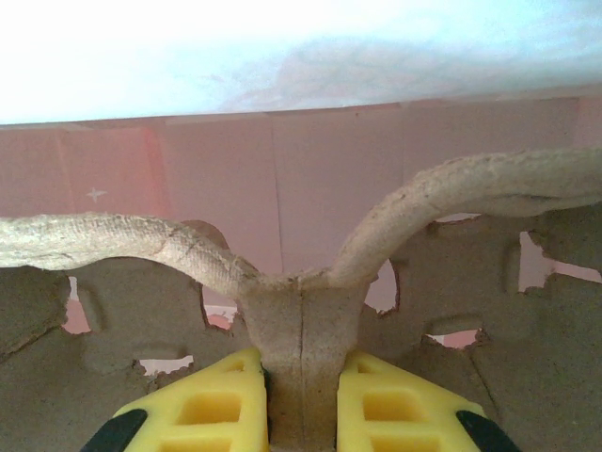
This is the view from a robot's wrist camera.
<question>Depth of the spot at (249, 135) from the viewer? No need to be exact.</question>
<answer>approximately 20 centimeters</answer>
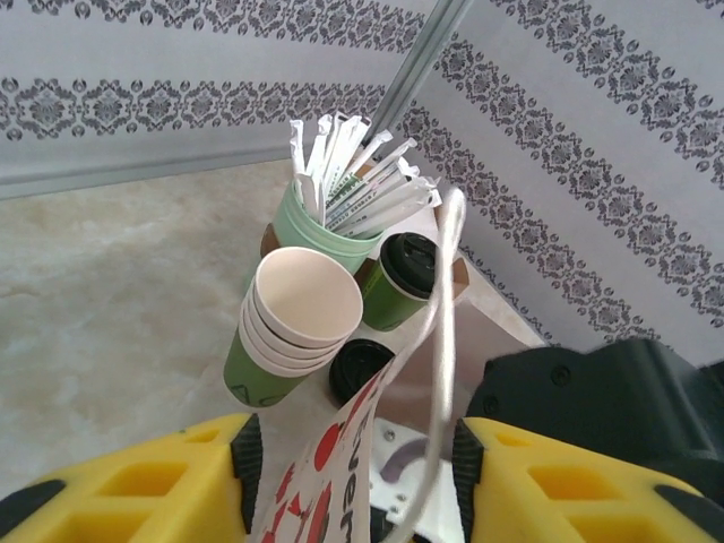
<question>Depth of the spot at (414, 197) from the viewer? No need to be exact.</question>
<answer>approximately 42 centimeters</answer>
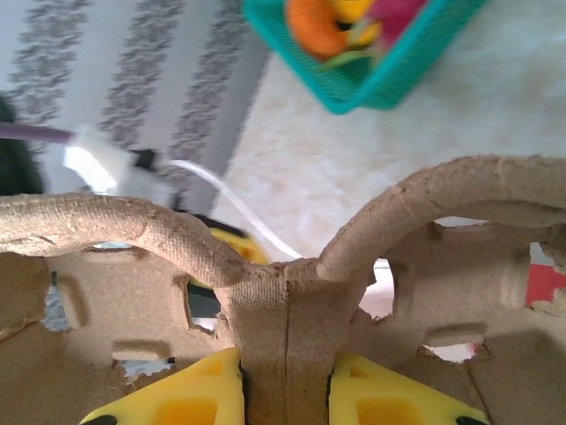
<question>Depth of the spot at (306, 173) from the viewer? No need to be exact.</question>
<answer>approximately 63 centimeters</answer>
